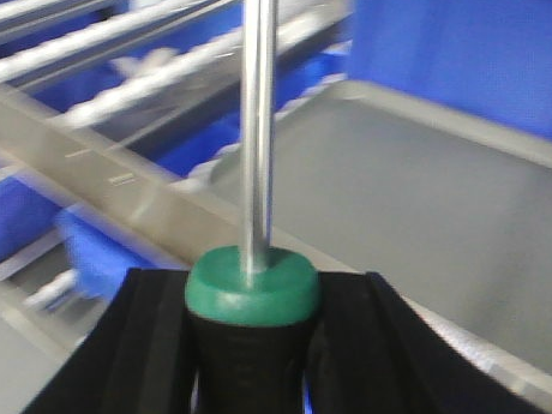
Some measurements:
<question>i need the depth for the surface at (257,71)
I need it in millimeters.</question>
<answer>The camera is 103 millimeters from the surface at (257,71).</answer>
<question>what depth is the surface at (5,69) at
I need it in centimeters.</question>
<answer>Somewhere near 65.9 centimeters.</answer>
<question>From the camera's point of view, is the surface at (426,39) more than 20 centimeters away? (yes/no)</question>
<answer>Yes</answer>
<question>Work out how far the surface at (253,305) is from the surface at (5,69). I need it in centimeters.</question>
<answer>Around 65.9 centimeters, point to point.</answer>
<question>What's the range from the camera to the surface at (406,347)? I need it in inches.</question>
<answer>Maybe 3.6 inches.</answer>
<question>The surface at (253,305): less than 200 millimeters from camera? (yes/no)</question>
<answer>Yes</answer>
